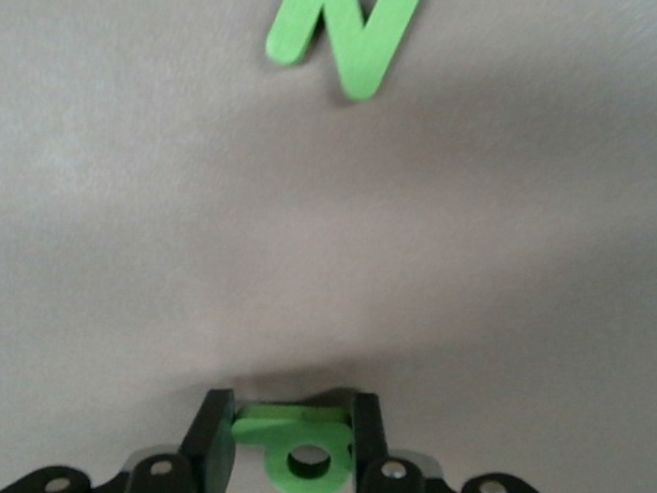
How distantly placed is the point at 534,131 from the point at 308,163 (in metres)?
0.058

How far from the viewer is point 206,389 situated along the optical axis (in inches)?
6.48

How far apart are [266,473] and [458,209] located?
8.9cm

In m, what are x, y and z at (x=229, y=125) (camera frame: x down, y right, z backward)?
(-0.032, -0.026, -0.147)

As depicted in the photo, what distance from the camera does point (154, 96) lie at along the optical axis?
0.479 ft

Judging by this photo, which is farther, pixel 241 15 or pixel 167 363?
pixel 167 363

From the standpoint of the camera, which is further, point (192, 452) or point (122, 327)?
point (122, 327)

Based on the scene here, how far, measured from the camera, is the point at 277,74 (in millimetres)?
143

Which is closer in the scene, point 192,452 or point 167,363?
point 192,452

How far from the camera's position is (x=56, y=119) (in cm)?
14.9

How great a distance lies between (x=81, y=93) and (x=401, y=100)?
0.083 metres

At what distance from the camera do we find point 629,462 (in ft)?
0.536

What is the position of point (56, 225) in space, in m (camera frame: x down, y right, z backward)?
(-0.006, -0.075, -0.155)

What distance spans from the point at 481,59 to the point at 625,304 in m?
0.076

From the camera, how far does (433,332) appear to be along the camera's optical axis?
0.516 ft

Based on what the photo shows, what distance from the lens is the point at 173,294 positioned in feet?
0.520

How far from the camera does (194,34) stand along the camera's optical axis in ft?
0.466

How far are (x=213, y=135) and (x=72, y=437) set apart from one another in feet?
0.329

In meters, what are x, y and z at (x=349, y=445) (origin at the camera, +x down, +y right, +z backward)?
(0.054, 0.006, -0.155)

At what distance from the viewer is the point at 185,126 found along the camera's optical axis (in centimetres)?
14.8

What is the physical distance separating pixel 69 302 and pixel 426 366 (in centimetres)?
10.2
